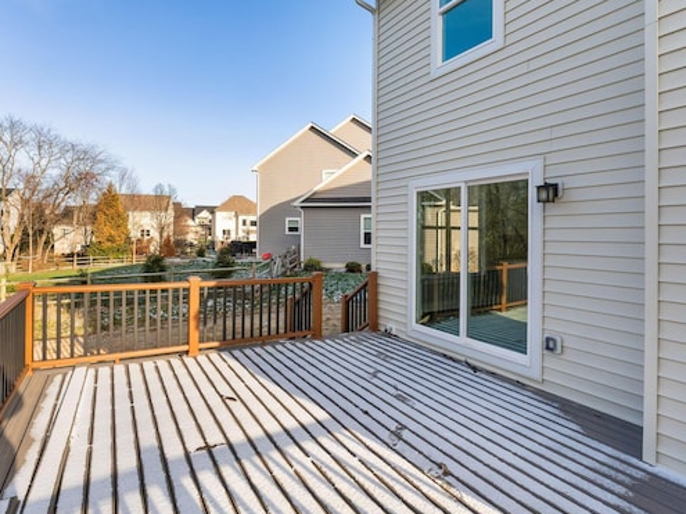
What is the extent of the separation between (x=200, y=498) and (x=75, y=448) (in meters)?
1.04

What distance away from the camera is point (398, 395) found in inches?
132

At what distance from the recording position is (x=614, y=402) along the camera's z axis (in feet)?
10.1

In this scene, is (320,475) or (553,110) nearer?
(320,475)

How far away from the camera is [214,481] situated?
6.90 feet

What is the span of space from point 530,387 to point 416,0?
4601 mm

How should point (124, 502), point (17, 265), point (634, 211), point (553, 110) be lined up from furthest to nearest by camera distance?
1. point (17, 265)
2. point (553, 110)
3. point (634, 211)
4. point (124, 502)

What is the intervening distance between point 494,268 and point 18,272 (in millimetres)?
25375

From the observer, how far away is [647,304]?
241 centimetres

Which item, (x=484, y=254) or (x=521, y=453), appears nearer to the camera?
(x=521, y=453)

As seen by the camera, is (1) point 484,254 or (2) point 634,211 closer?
(2) point 634,211

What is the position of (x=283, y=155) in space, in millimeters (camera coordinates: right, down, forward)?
(-2971, -5002, 19877)

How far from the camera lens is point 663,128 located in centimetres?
237

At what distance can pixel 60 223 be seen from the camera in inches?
1038

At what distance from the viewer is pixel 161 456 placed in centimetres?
233

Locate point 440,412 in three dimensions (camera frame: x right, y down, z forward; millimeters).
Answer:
(720, 1159, 3037)

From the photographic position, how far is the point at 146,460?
7.49 ft

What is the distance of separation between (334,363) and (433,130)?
9.48 ft

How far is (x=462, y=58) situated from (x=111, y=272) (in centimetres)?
1922

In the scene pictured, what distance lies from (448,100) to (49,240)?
29.6m

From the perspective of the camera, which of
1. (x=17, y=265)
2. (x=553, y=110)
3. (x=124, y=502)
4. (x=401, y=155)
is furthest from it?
(x=17, y=265)

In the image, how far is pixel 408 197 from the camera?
5.19m

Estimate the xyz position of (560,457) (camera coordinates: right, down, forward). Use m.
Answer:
(1.30, 1.20, 2.46)
